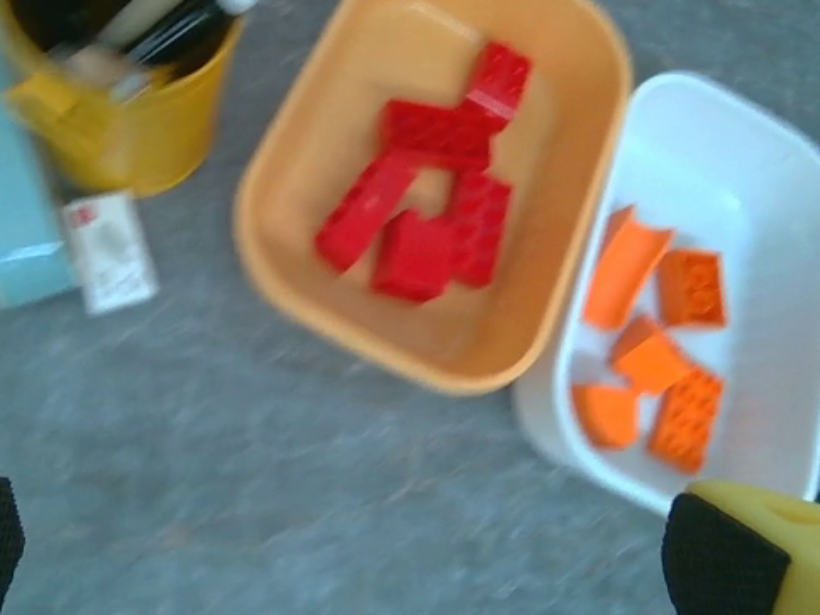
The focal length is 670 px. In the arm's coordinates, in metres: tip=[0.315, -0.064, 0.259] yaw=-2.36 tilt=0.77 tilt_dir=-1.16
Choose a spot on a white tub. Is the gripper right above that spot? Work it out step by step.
White tub: pixel (749, 182)
Going straight down, the gripper lands at: (183, 461)
Offset right in the picture ≈ 0.353 m
Offset up in the picture ≈ 0.168 m
Picture right, in the arm's axes = (cos(yaw), sin(yaw)) = (cos(-2.36), sin(-2.36)) = (-0.710, -0.704)
Picture up, in the arm's axes = (-sin(yaw), cos(yaw)) = (0.704, -0.710)
Move = offset right × picture right + offset up × picture up = 0.353 × (-0.710, -0.704) + 0.168 × (0.704, -0.710) = (-0.132, -0.368) m
New position = tip + move = (0.315, -0.064) + (-0.132, -0.368) = (0.183, -0.432) m
Distance to move = √((-0.132)² + (-0.368)²) = 0.391 m
Lined up (within 0.02 m)? 0.391 ≥ 0.02, so no
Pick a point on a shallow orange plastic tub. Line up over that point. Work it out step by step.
Shallow orange plastic tub: pixel (327, 112)
Going straight down, the gripper lands at: (183, 461)
Offset right in the picture ≈ 0.073 m
Offset up in the picture ≈ 0.193 m
Picture right, in the arm's axes = (cos(yaw), sin(yaw)) = (cos(-2.36), sin(-2.36)) = (-0.710, -0.704)
Picture up, in the arm's axes = (-sin(yaw), cos(yaw)) = (0.704, -0.710)
Move = offset right × picture right + offset up × picture up = 0.073 × (-0.710, -0.704) + 0.193 × (0.704, -0.710) = (0.084, -0.188) m
New position = tip + move = (0.315, -0.064) + (0.084, -0.188) = (0.399, -0.252) m
Distance to move = √(0.084² + (-0.188)²) = 0.206 m
Lined up before moving (within 0.02 m)? 0.206 ≥ 0.02, so no
